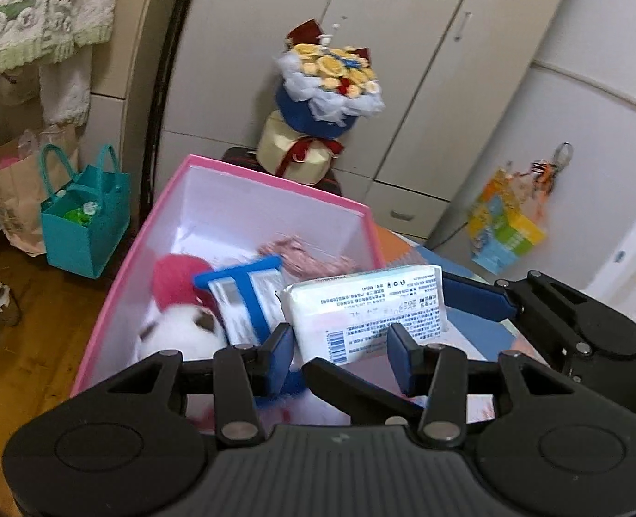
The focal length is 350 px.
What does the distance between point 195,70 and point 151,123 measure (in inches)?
9.32

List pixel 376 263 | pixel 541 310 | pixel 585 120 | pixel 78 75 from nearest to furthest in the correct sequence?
pixel 541 310
pixel 376 263
pixel 585 120
pixel 78 75

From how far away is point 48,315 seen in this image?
84.5 cm

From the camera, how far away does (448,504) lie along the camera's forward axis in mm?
41

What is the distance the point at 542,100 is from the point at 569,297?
42.15 inches

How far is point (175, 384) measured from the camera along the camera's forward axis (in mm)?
81

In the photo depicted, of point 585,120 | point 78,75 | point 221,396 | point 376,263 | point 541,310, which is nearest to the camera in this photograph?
point 221,396

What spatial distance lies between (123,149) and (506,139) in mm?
1335

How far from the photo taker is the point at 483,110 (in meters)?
0.990

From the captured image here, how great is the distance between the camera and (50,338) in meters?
0.802

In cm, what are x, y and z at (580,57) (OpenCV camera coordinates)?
(80.4, -62.4, 69.4)

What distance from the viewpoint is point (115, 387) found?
0.078 metres

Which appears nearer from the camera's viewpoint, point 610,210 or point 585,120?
point 610,210

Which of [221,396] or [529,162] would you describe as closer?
[221,396]

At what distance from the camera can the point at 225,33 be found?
0.747 m

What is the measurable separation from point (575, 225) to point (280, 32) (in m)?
0.924

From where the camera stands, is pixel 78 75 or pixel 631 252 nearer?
pixel 631 252

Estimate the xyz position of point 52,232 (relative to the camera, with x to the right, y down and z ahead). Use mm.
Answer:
(-699, -62, 704)

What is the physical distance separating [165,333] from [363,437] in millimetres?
197

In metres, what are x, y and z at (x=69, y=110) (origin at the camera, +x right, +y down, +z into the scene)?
(-0.790, -0.452, 0.799)

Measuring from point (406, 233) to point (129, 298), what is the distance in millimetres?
1206

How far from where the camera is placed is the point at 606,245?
60.1 cm

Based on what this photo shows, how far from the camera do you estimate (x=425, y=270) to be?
0.546ft
